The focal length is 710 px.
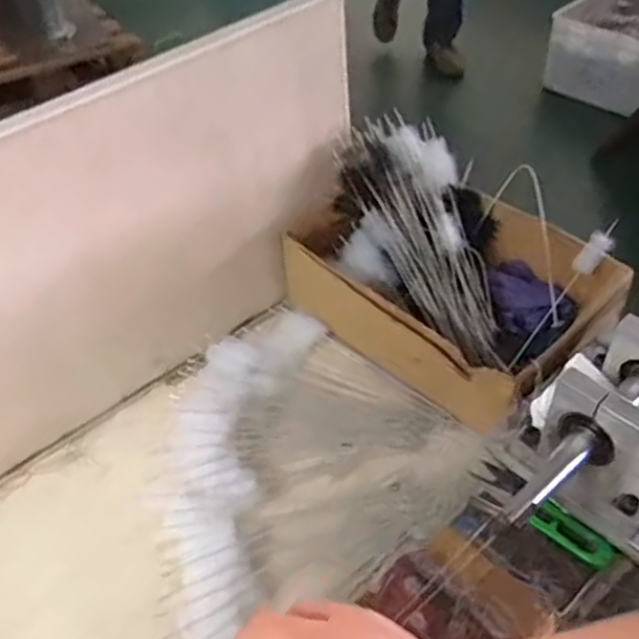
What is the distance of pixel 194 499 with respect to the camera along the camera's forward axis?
56.3 centimetres

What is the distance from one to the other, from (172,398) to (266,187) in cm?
21.9

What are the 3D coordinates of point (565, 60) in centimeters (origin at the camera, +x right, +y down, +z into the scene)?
(90.7, -93.4, 266.2)

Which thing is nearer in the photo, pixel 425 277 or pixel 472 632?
pixel 472 632

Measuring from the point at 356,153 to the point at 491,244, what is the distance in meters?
0.17

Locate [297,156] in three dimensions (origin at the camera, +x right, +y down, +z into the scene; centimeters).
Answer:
(-1.8, -15.4, 70.1)

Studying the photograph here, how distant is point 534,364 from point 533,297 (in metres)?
0.15

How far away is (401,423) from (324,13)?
0.36m

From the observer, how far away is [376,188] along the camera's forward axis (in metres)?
0.70

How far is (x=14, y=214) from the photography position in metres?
0.54

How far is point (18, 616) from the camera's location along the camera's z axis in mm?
533

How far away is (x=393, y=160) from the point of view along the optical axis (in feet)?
2.34

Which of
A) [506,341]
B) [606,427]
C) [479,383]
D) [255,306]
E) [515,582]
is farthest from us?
[255,306]

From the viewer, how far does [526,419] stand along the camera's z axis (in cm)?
52.0

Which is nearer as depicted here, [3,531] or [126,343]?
[3,531]

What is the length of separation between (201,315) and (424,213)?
239 mm

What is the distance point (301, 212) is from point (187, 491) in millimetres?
297

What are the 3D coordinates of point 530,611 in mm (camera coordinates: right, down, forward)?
(143, 197, 458)

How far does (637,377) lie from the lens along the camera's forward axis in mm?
481

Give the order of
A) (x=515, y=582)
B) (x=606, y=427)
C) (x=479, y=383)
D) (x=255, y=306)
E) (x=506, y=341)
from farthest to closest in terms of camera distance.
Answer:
(x=255, y=306) → (x=506, y=341) → (x=479, y=383) → (x=515, y=582) → (x=606, y=427)

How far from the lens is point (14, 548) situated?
1.883ft

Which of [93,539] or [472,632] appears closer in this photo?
[472,632]

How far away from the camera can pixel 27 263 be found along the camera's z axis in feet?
1.86
